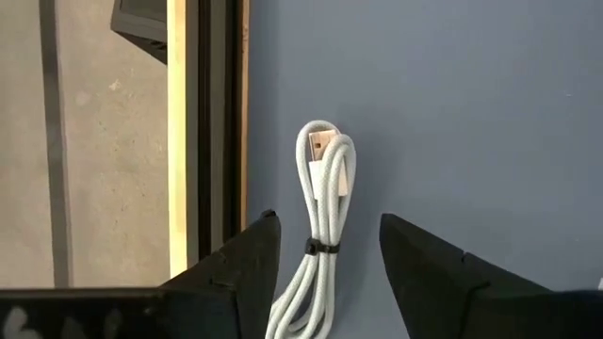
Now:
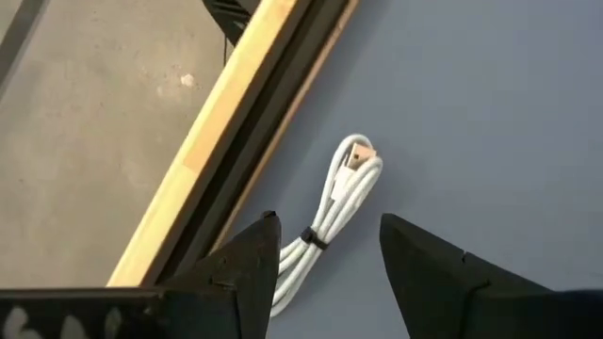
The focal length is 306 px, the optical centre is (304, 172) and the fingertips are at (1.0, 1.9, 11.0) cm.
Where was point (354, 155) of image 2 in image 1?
[316, 145]
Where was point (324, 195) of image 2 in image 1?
[307, 197]
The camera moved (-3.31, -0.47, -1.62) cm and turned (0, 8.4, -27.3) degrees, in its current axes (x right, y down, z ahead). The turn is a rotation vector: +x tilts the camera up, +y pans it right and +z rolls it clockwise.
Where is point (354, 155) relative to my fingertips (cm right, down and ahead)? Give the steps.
In image 1: (316, 145)
Lens distortion: small
With the camera's turn undone = (316, 145) rotated by (0, -8.4, 27.3) degrees = (284, 143)
Shift in x = 284 - 354 = -70 px
Pixels from centre = 284 - 304 = -20 px
Depth = (focal length * move right - pixels from centre * move ahead) / shift = (306 * (-3.31) - (-20) * (-1.62)) / (-70) = (-1012.86 - 32.4) / (-70) = -1045.26 / (-70) = 14.9 cm
Right of the camera = (x - centre x) * depth / focal length = (354 - 304) * 14.9 / 306 = 2.4 cm
Down from the camera = (y - centre y) * depth / focal length = (155 - 172) * 14.9 / 306 = -0.8 cm
From the fingertips = (right, down, depth) - fingertips = (2.4, -0.8, 14.9) - (1.0, 1.9, 11.0) = (1.4, -2.7, 3.9) cm
Would the fingertips close on that exact spot? no
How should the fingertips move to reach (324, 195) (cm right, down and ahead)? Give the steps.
In image 1: (307, 197)
Lens distortion: small
With the camera's turn undone = (307, 197) rotated by (0, -8.4, 27.3) degrees = (252, 185)
Shift in x = 252 - 324 = -72 px
Pixels from centre = 252 - 304 = -52 px
Depth = (focal length * move right - pixels from centre * move ahead) / shift = (306 * (-3.31) - (-52) * (-1.62)) / (-72) = (-1012.86 - 84.24) / (-72) = -1097.1 / (-72) = 15.2 cm
Right of the camera = (x - centre x) * depth / focal length = (324 - 304) * 15.2 / 306 = 1.0 cm
Down from the camera = (y - centre y) * depth / focal length = (195 - 172) * 15.2 / 306 = 1.1 cm
From the fingertips = (right, down, depth) - fingertips = (1.0, 1.1, 15.2) - (1.0, 1.9, 11.0) = (0.0, -0.8, 4.2) cm
Would the fingertips close on that exact spot? no
